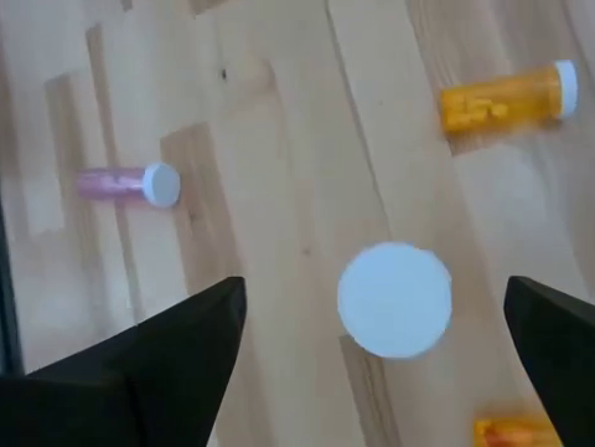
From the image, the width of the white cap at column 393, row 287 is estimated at 42mm.
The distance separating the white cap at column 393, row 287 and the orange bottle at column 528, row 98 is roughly 117mm.
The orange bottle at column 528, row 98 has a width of 24mm.
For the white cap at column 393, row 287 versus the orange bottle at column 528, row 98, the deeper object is the orange bottle.
